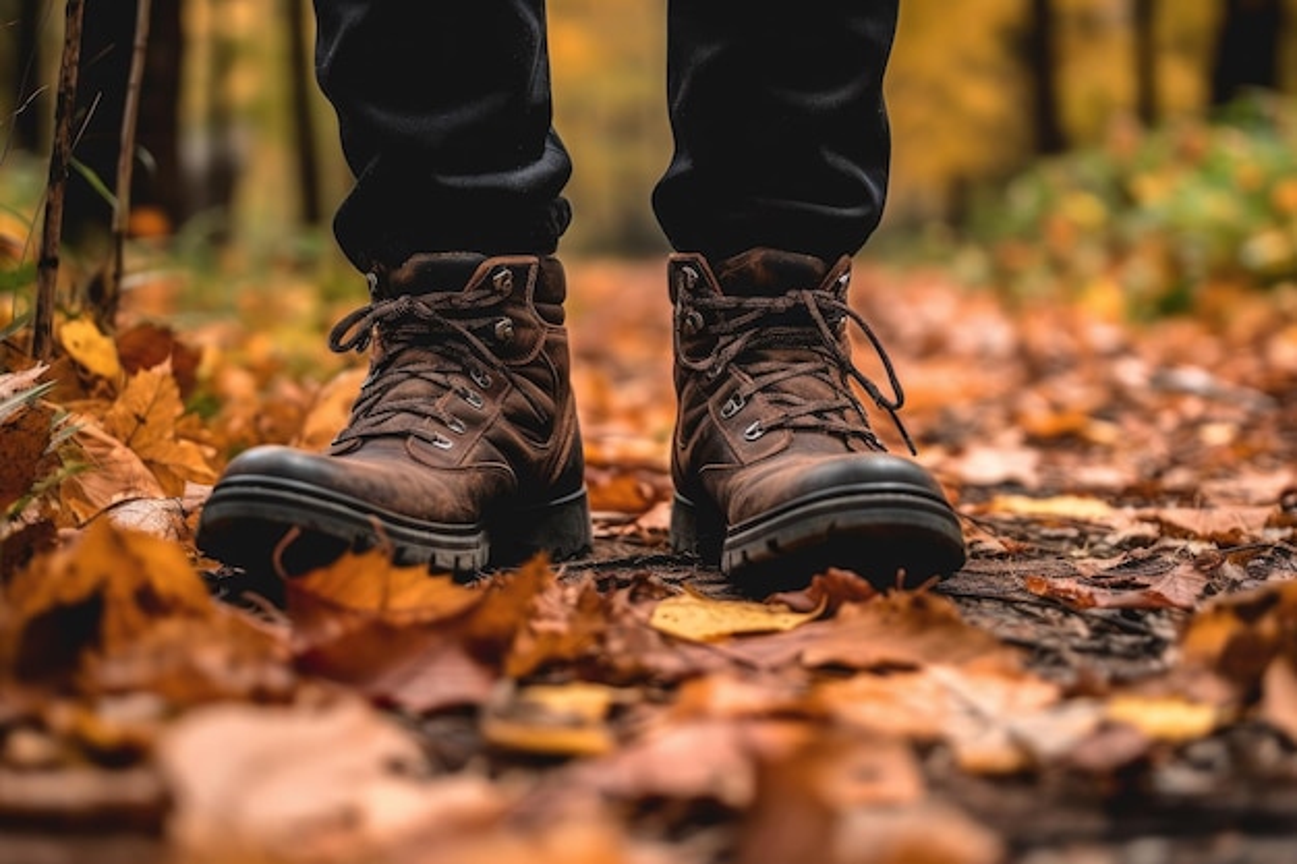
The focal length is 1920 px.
**Question:** What distance is the brown leaf at (881, 639) from the camera at? Report lengths in mm.
**Answer:** 1003 mm

**Question:** Where along the depth axis is the maple leaf at (413, 630), counting from the camera? Report lengths in mm.
**Answer:** 927 mm

**Question:** What's the 3D distance the brown leaf at (881, 639) to the boot ankle collar at (757, 274)? Report lengths in mm.
**Answer:** 329 mm

**Question:** From this vantage point, how far off is the lugged outsole at (363, 525)? Report lengths in mm.
**Answer:** 1092 mm

**Question:** If I'm looking through this camera, how far away is the brown leather boot at (429, 432)? Report lengths in mm.
**Answer:** 1196 mm

**Question:** I'd like the distance from the camera to the boot ankle collar at (757, 274). Report lengths in mm.
**Answer:** 1250 mm

